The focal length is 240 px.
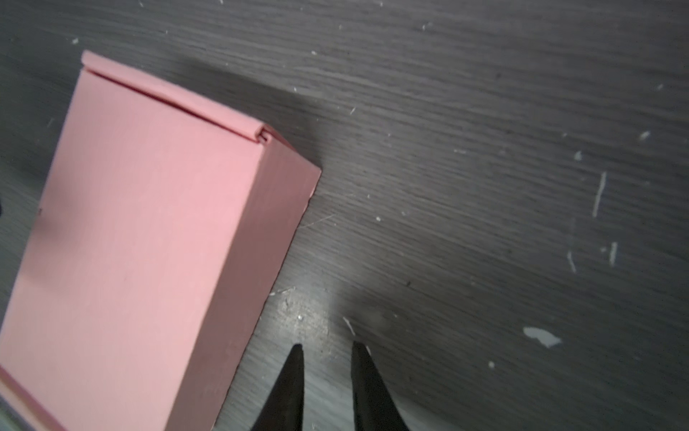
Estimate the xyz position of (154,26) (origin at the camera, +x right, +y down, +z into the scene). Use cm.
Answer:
(-11.0, -11.3, 15.2)

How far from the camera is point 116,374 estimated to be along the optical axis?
9.9 cm

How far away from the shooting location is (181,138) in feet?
0.308

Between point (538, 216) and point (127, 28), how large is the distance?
0.254m

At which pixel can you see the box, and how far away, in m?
(149, 231), 0.097 m

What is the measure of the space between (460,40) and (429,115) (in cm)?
3.3

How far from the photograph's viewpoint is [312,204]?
0.123 metres

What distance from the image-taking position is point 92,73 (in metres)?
0.109

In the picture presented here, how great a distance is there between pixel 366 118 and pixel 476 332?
0.103 meters

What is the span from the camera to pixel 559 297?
0.096 meters

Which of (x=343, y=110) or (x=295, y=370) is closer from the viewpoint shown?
(x=295, y=370)

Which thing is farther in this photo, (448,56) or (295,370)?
(448,56)

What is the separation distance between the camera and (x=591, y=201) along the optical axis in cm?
9.5

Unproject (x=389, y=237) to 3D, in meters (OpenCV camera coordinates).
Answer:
(0.028, 0.009, 0.113)

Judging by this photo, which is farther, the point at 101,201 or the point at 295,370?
the point at 101,201

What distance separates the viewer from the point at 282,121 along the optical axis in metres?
0.128

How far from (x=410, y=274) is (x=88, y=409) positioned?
0.151 meters

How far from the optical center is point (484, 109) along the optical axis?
10.5 centimetres
